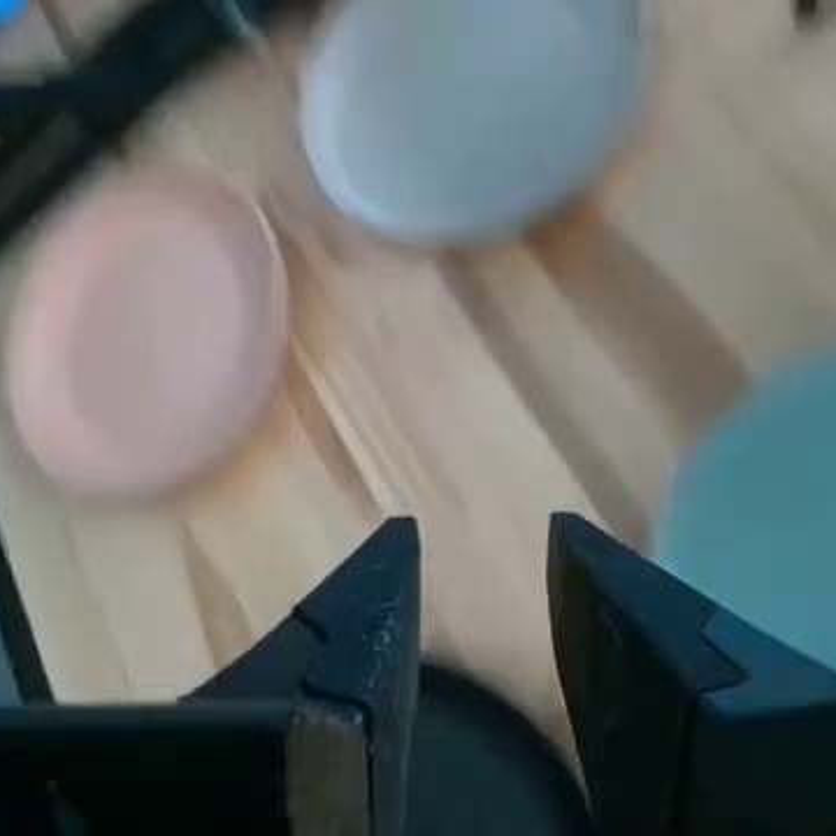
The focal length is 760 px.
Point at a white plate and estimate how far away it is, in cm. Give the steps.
Position in the image: (470, 94)
Edge pixels: (303, 121), (628, 121)
Size in pixels = 628 - 303 = 325 px
True size: about 18.0 cm
Distance = focal length * true size / size in pixels = 760 * 18.0 / 325 = 42.1 cm
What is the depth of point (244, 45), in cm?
47.5
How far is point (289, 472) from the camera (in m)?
0.401
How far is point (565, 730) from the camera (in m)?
0.324
